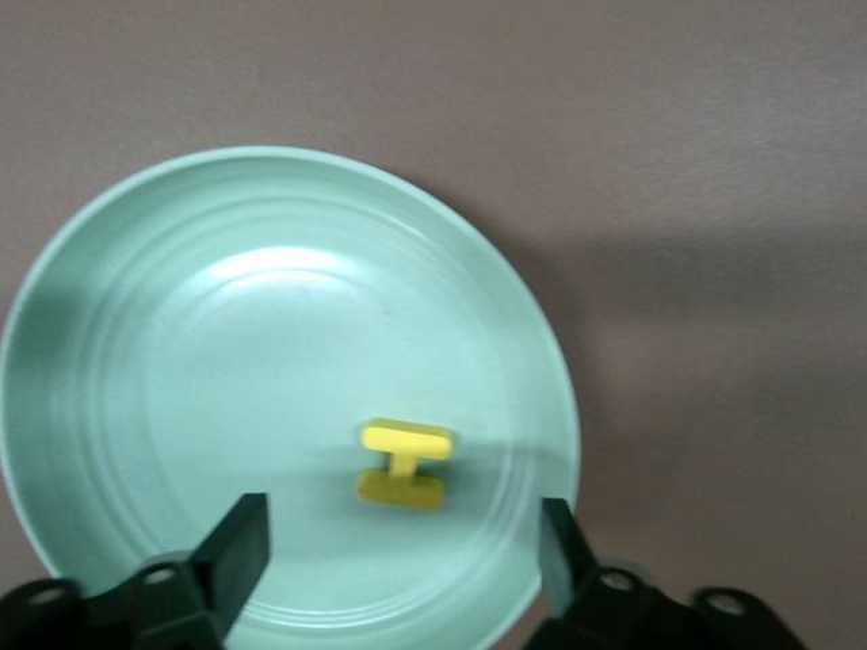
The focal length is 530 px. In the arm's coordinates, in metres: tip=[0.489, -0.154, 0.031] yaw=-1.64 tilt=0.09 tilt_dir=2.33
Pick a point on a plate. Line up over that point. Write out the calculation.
Plate: pixel (251, 301)
Spot straight below the gripper: (413, 492)
Error right in the picture ≈ -0.058 m
Error up in the picture ≈ 0.069 m
Picture right, in the arm's axes = (cos(yaw), sin(yaw)) = (cos(-1.64), sin(-1.64)) = (-0.069, -0.998)
Picture up, in the arm's axes = (-sin(yaw), cos(yaw)) = (0.998, -0.069)
Move = error right × picture right + error up × picture up = -0.058 × (-0.069, -0.998) + 0.069 × (0.998, -0.069) = (0.073, 0.053) m
Target = tip + move = (0.489, -0.154) + (0.073, 0.053) = (0.562, -0.101) m
Distance to move = √(0.073² + 0.053²) = 0.090 m
Lined up before the move (within 0.02 m)? 0.090 ≥ 0.02, so no
